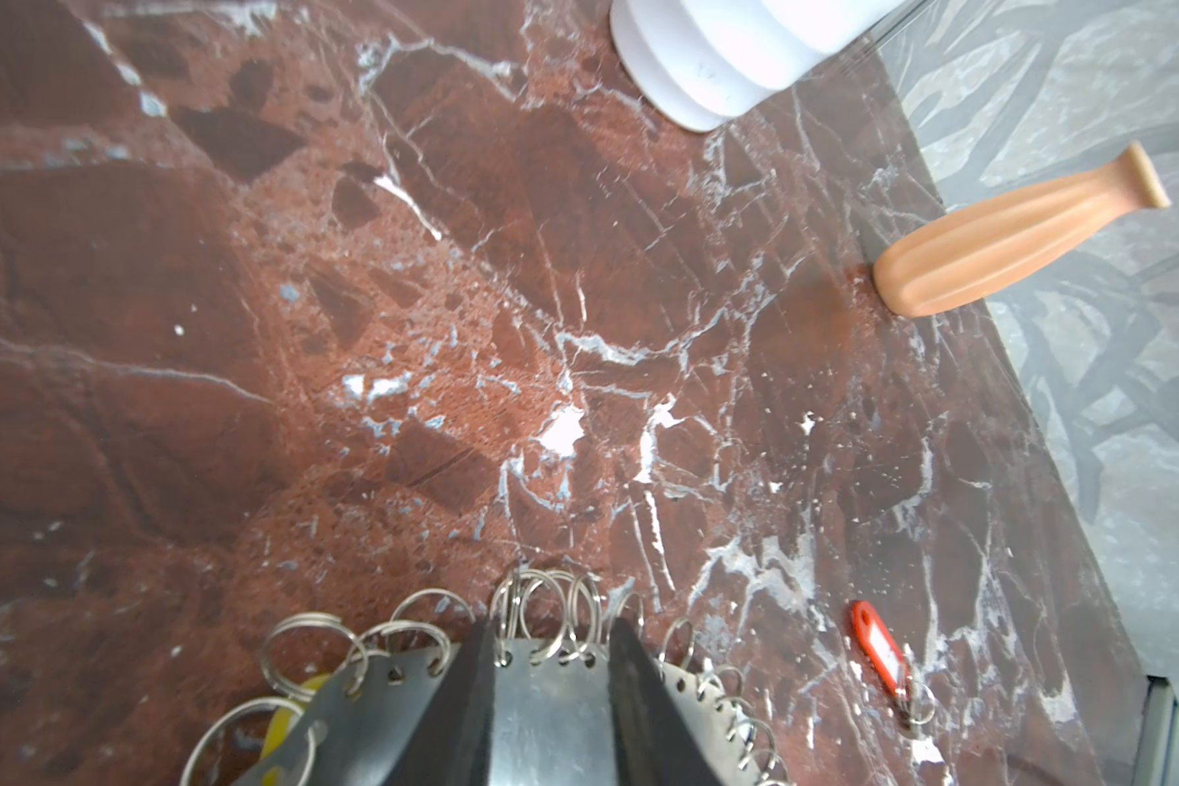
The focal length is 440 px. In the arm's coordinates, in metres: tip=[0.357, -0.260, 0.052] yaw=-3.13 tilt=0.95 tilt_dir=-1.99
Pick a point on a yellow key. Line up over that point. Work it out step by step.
Yellow key: pixel (280, 726)
Spot straight below the gripper: (474, 630)
Error right in the picture ~ -0.046 m
Error up in the picture ~ -0.013 m
Picture right, in the arm's axes = (cos(yaw), sin(yaw)) = (cos(-3.13), sin(-3.13)) = (-1.000, -0.012)
Picture up, in the arm's axes = (-sin(yaw), cos(yaw)) = (0.012, -1.000)
Move = error right * picture right + error up * picture up = -0.046 * (-1.000, -0.012) + (-0.013) * (0.012, -1.000) = (0.046, 0.014) m
New position = tip + move = (0.357, -0.260) + (0.046, 0.014) = (0.403, -0.246) m
Length of the move = sqrt(0.046**2 + 0.014**2) = 0.048 m
Lined up before the move (within 0.02 m)? 0.048 >= 0.02, so no
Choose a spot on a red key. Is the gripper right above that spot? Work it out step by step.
Red key: pixel (878, 653)
Spot straight below the gripper: (474, 630)
Error right in the picture ~ 0.206 m
Error up in the picture ~ -0.020 m
Picture right, in the arm's axes = (cos(yaw), sin(yaw)) = (cos(-3.13), sin(-3.13)) = (-1.000, -0.012)
Picture up, in the arm's axes = (-sin(yaw), cos(yaw)) = (0.012, -1.000)
Move = error right * picture right + error up * picture up = 0.206 * (-1.000, -0.012) + (-0.020) * (0.012, -1.000) = (-0.206, 0.018) m
New position = tip + move = (0.357, -0.260) + (-0.206, 0.018) = (0.151, -0.242) m
Length of the move = sqrt((-0.206)**2 + 0.018**2) = 0.207 m
Lined up (within 0.02 m)? 0.207 >= 0.02, so no
